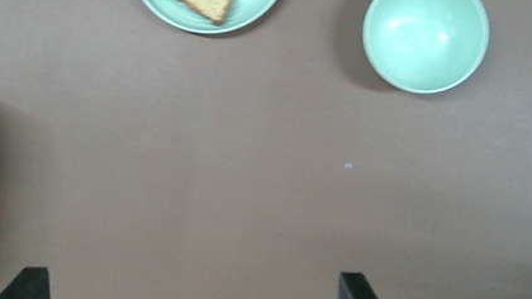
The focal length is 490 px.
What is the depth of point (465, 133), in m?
0.59
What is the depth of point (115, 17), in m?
0.62
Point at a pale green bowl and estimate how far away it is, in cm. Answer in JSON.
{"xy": [426, 28], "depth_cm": 58.5}
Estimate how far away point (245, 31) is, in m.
0.61
